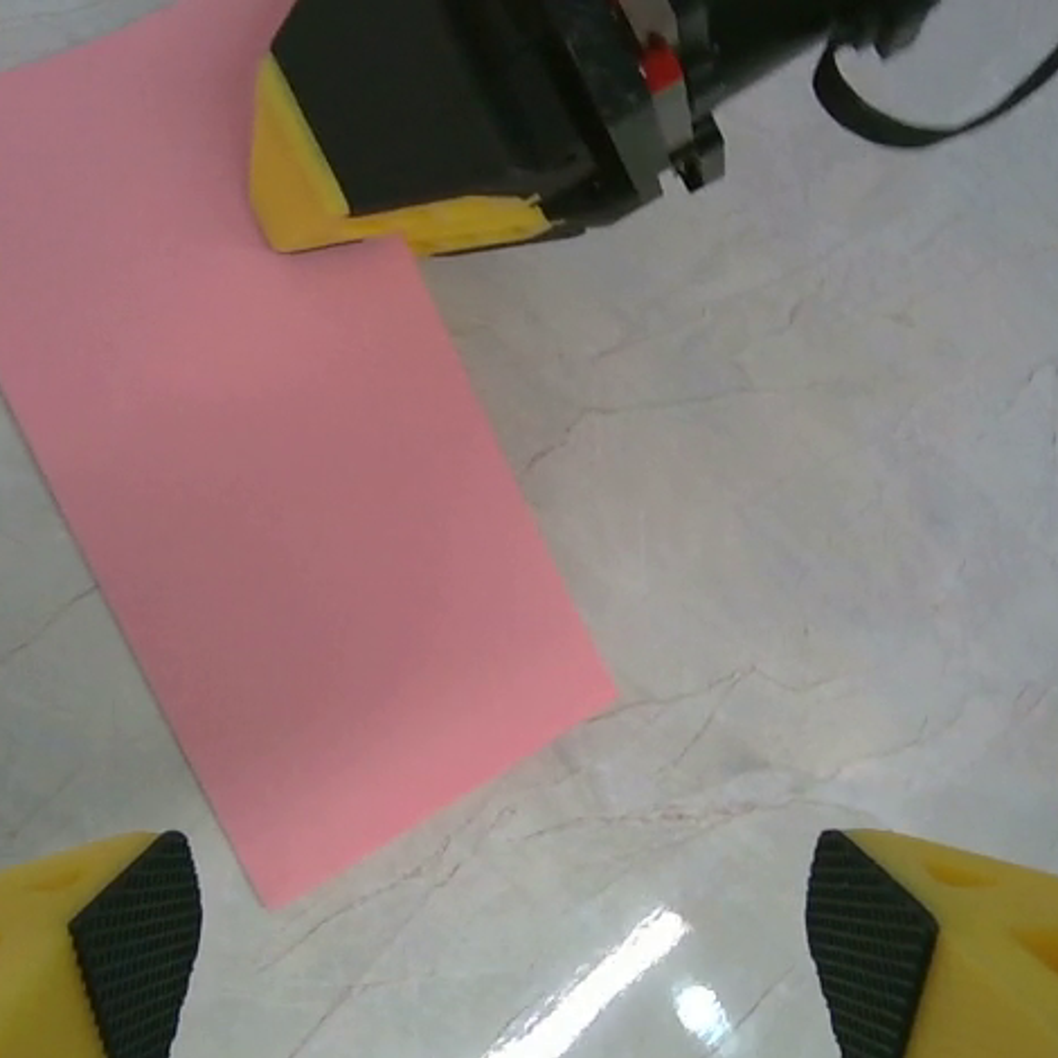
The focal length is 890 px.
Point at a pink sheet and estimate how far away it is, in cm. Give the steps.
Position in the image: (259, 433)
Edges: (71, 53), (443, 803)
Apparent size = sqrt((443 - 71)^2 + (803 - 53)^2) = 837 px
True size ≈ 20.5 cm
Depth = focal length * true size / apparent size = 890 * 20.5 / 837 = 21.8 cm
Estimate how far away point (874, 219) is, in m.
0.324
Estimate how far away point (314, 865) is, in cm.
19.0
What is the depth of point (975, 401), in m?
0.318
